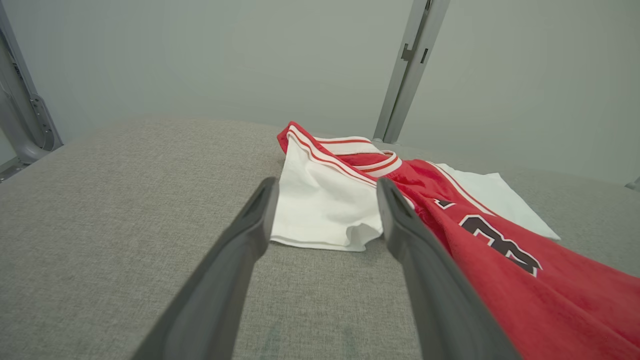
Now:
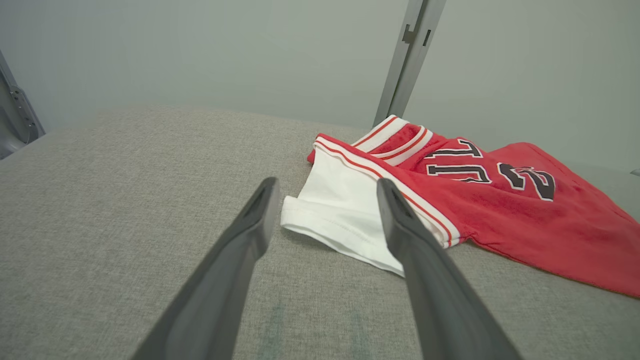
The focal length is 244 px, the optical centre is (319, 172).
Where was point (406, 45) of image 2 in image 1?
[404, 62]
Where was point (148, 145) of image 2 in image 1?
[169, 151]
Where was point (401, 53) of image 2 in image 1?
[400, 70]
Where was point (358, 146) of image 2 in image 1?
moved
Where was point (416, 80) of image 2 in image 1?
[414, 95]
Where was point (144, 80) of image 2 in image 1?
[158, 91]
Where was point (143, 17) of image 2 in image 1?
[160, 33]
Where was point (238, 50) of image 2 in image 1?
[247, 65]
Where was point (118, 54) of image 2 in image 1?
[135, 67]
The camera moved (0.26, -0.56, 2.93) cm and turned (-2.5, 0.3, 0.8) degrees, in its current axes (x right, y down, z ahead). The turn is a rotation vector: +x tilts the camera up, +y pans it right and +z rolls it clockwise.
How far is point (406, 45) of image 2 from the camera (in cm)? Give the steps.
In image 1: (404, 62)
Lens distortion: small
Without the rotation = (404, 62) rotated by (2.5, -0.3, -0.8) degrees = (403, 48)
Shift in x = 403 - 406 = -3 px, too small to triangulate
Depth by eye ≈ 57.3 cm
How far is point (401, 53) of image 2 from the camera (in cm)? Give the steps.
In image 1: (400, 70)
Lens distortion: small
Without the rotation = (400, 70) rotated by (2.5, -0.3, -0.8) degrees = (399, 56)
Shift in y = 56 - 53 = 3 px, too small to triangulate
Depth by eye ≈ 58.4 cm
